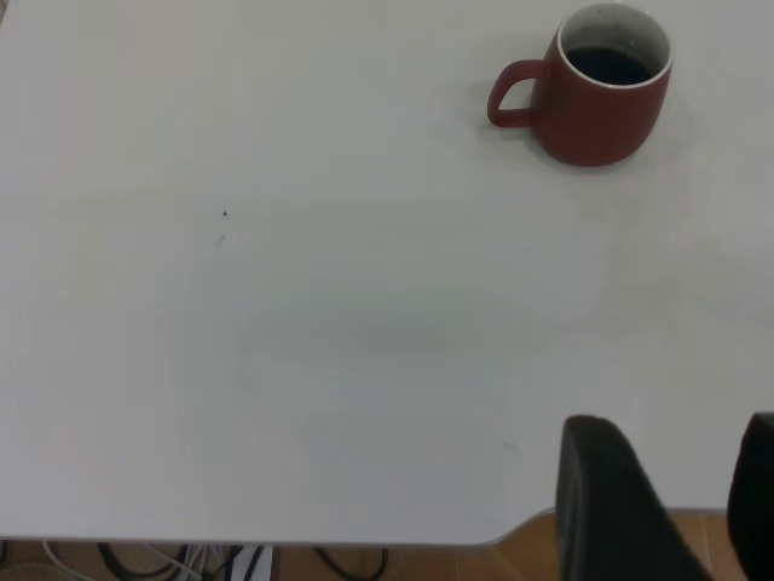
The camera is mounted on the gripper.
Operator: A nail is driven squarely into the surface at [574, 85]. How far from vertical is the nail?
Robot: About 84 degrees.
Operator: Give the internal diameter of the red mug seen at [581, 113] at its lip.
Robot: About 8 cm.
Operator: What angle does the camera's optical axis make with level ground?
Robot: About 63 degrees.
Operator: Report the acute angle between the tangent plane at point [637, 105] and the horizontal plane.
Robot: About 85 degrees.
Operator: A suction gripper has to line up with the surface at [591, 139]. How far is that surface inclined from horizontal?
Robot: About 88 degrees.
